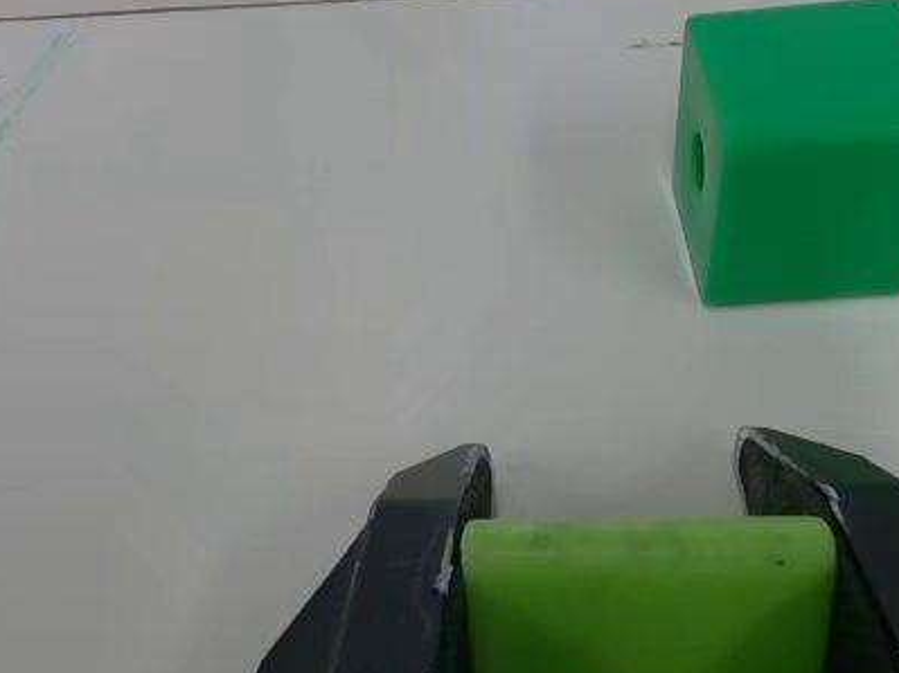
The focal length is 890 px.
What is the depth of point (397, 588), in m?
0.063
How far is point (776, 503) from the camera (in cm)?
8.8
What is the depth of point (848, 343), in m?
0.120
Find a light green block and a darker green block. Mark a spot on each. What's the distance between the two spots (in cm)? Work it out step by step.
Light green block: pixel (647, 671), depth ≈ 6.9 cm
Darker green block: pixel (816, 147), depth ≈ 10.5 cm
Offset in the image plane ≈ 5.7 cm
Depth offset = 10.5 - 6.9 = 3.6 cm
Total distance = sqrt(offset in the image plane^2 + depth offset^2) = sqrt(5.7^2 + 3.6^2) = 6.7 cm
